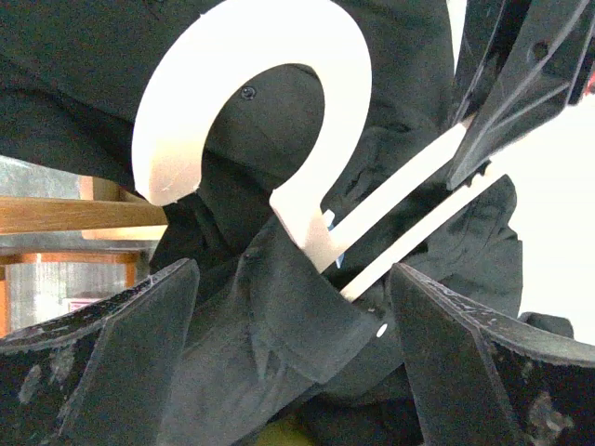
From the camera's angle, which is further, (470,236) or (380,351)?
(380,351)

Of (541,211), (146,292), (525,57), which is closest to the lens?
(146,292)

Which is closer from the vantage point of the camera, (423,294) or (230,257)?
(423,294)

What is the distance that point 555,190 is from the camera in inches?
14.73

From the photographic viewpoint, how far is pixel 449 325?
0.097 meters

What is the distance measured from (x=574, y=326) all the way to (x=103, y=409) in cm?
45.2

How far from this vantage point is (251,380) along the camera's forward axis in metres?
0.219

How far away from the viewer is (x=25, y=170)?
0.443 meters

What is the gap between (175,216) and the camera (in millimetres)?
304

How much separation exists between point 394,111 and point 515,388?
30.0 centimetres

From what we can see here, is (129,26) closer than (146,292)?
No

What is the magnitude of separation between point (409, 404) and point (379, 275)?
0.166 meters

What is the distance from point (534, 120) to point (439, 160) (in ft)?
0.223

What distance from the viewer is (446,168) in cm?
21.5

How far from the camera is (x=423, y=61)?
346mm

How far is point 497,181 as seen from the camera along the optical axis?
0.960 ft

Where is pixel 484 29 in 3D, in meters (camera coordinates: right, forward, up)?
(0.093, 0.178, 0.097)

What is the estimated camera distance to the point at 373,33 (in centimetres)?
32.3

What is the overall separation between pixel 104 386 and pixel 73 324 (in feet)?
0.051

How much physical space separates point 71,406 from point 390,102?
323mm

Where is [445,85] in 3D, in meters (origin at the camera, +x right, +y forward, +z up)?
(0.150, 0.364, 0.142)

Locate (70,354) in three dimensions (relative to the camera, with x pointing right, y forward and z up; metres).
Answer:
(-0.043, 0.068, -0.025)

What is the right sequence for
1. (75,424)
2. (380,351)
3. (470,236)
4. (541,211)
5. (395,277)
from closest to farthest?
(75,424)
(395,277)
(470,236)
(380,351)
(541,211)
